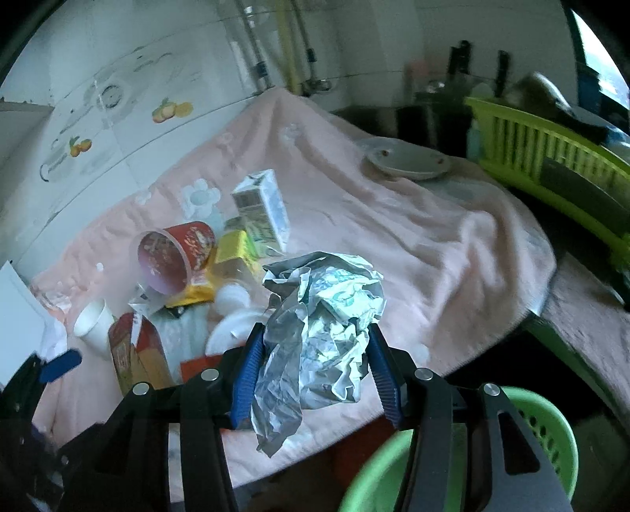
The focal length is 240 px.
pixel <277, 292> distance to camera (cm): 11.9
depth of pixel <308, 158> (cm): 45.4
depth at pixel <404, 142> (cm): 49.9
pixel <227, 221> z-depth (cm): 34.0
distance between pixel <339, 101> and pixel <404, 142> (cm): 24.9
